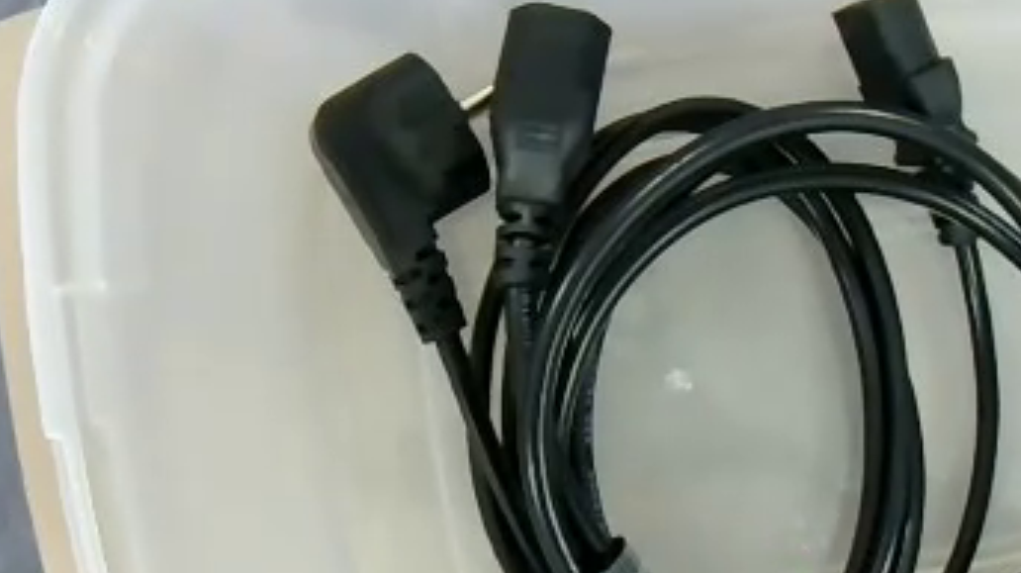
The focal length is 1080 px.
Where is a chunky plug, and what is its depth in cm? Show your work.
Position in the image: (393, 141)
Opposite edges: (360, 233), (485, 159)
Size in pixels = √((485 − 360)² + (233 − 159)²) = 145 px
True size ≈ 3.2 cm
Depth = focal length × true size / size in pixels = 1080 × 3.2 / 145 = 23.8 cm
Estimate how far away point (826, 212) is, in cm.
24.8
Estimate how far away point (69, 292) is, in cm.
15.8
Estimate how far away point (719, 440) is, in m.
0.273
